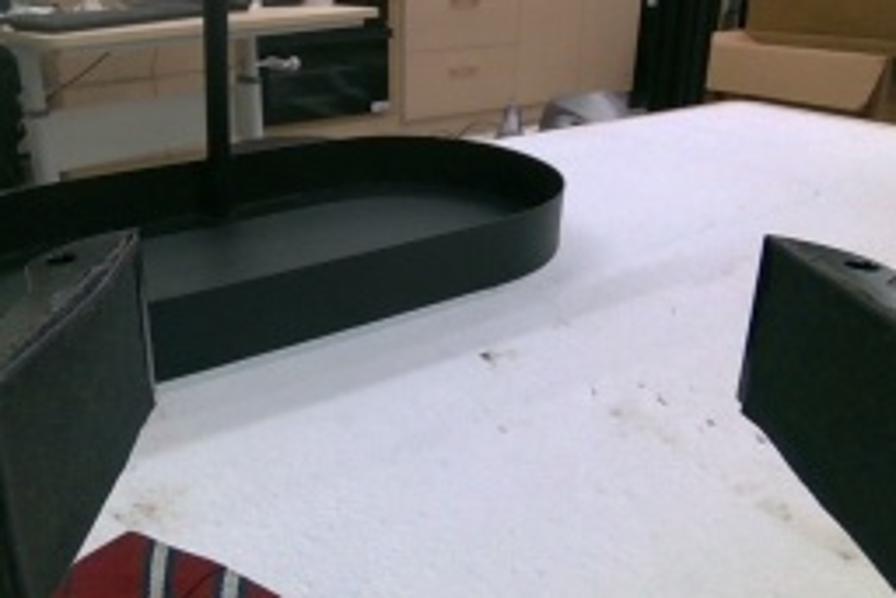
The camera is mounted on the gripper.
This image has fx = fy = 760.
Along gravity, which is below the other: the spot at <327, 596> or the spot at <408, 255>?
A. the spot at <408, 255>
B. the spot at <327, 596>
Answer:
B
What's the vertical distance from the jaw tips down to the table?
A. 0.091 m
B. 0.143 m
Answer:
A
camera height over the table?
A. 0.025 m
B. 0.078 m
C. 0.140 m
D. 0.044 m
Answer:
C
